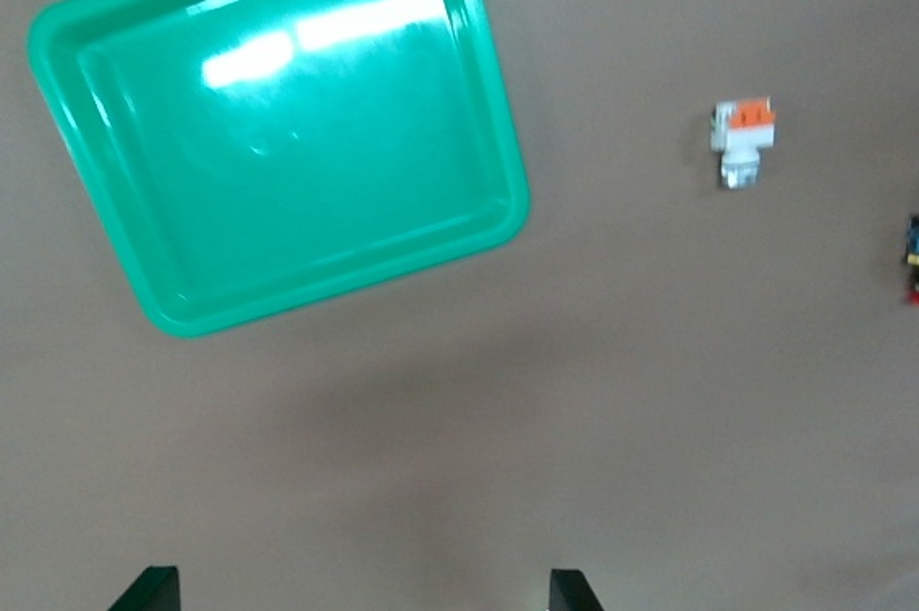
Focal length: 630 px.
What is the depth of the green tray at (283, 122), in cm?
48.2
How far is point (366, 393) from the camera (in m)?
0.575
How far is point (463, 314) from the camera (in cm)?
55.2
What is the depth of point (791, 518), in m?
0.627
